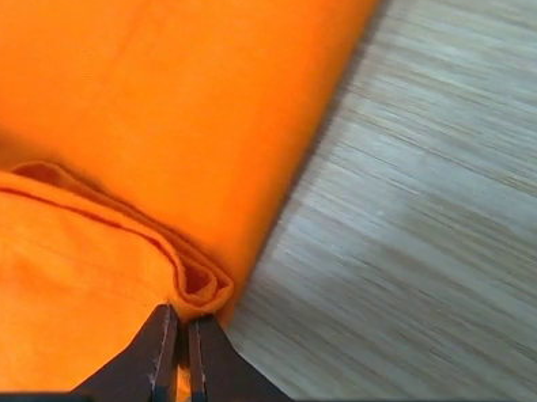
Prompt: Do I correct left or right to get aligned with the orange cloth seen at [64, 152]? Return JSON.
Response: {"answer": "left"}

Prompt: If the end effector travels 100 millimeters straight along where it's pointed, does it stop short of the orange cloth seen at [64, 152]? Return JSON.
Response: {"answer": false}

